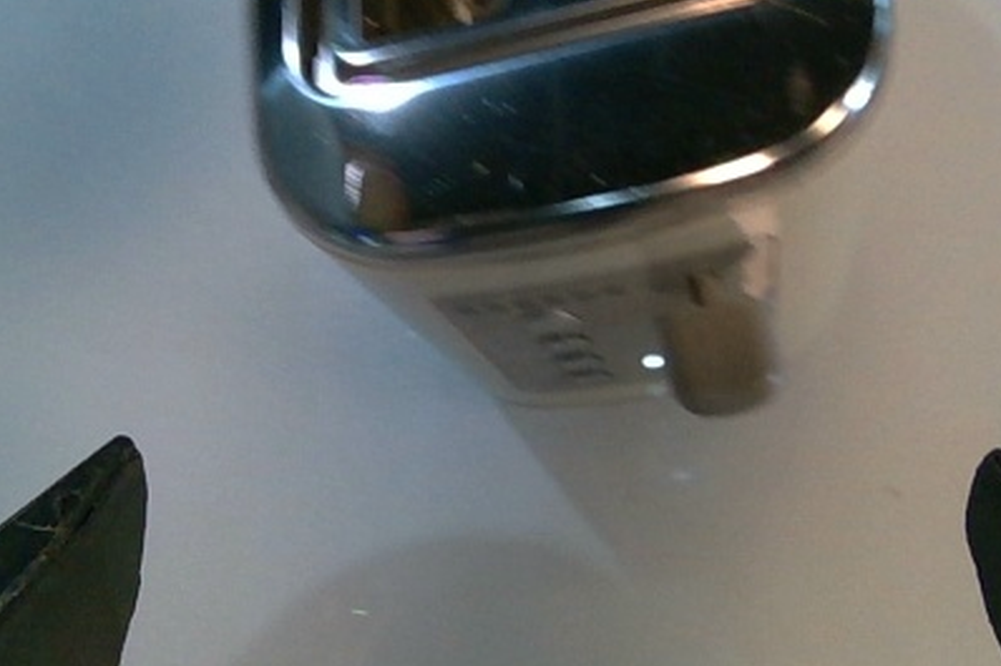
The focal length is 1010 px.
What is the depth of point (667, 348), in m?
0.256
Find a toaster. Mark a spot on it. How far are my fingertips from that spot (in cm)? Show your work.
Where the fingertips would meet: at (551, 479), depth: about 10.0 cm
Toaster: at (569, 11), depth: about 23.3 cm
Ahead = object depth - fingertip depth = 23.3 - 10.0 = 13.3 cm
Right of the fingertips: about 1.5 cm
Down from the fingertips: about -7.9 cm
Distance = sqrt(ahead^2 + right^2 + down^2) = sqrt(13.3^2 + 1.5^2 + (-7.9)^2) = 15.5 cm
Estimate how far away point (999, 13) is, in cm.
41.2
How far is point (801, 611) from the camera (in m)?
0.350
